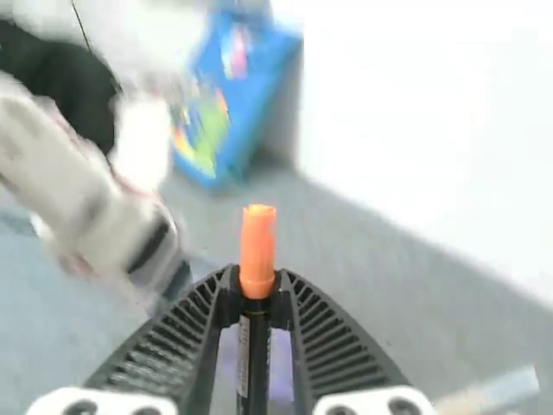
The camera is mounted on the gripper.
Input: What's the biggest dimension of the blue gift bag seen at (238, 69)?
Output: About 28.7 cm
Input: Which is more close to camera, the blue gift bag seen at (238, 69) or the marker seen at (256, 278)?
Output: The marker
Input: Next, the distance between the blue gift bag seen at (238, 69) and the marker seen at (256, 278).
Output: About 59.2 cm
